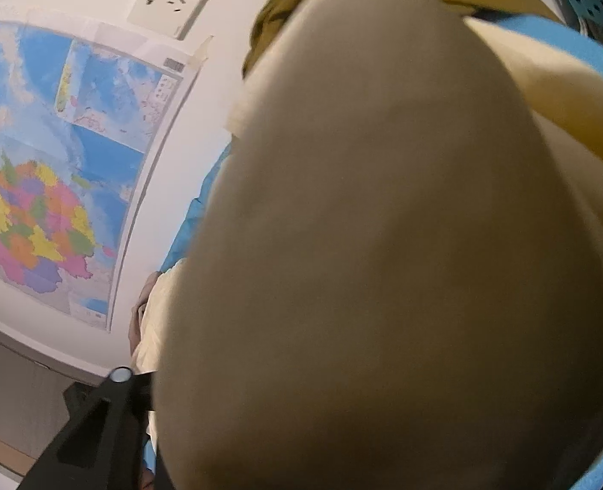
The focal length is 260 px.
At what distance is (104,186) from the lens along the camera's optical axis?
0.346 m

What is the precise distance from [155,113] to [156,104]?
0.56 inches

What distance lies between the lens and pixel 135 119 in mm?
282

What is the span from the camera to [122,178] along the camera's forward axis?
34.5 cm

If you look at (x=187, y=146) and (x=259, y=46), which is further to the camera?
(x=187, y=146)

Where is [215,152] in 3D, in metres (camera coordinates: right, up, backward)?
(-0.123, 0.132, -0.346)

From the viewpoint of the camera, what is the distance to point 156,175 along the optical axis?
356 mm

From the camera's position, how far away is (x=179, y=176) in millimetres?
366

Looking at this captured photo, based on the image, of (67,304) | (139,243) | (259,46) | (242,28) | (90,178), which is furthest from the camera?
(67,304)

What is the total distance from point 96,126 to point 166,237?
251mm

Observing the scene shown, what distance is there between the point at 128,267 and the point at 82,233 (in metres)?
0.138

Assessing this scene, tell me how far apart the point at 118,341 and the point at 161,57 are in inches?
40.62

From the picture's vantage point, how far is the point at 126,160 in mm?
323

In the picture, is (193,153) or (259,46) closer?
(259,46)

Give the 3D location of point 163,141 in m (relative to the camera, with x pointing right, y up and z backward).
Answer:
(-0.196, 0.148, -0.317)

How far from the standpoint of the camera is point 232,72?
266mm

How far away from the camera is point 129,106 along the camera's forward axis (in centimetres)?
26.4

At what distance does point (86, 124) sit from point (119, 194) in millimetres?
139

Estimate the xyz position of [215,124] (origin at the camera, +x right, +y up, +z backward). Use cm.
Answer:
(-11.4, 16.3, -31.5)

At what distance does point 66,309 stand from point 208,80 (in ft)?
2.948

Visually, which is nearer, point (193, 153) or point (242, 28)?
point (242, 28)

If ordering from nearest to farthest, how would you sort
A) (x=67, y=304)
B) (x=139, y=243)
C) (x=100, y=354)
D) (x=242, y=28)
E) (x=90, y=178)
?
(x=242, y=28), (x=90, y=178), (x=139, y=243), (x=67, y=304), (x=100, y=354)

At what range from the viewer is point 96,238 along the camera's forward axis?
42.4 centimetres
